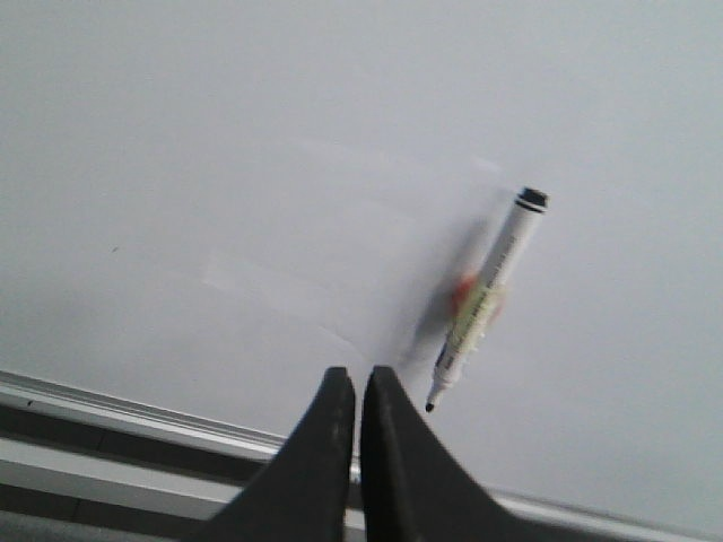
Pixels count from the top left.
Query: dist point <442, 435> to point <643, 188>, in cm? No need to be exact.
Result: That's roughly 19 centimeters.
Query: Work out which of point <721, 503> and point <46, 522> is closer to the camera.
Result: It's point <46, 522>.
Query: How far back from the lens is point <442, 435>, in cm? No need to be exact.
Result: 35 centimeters.
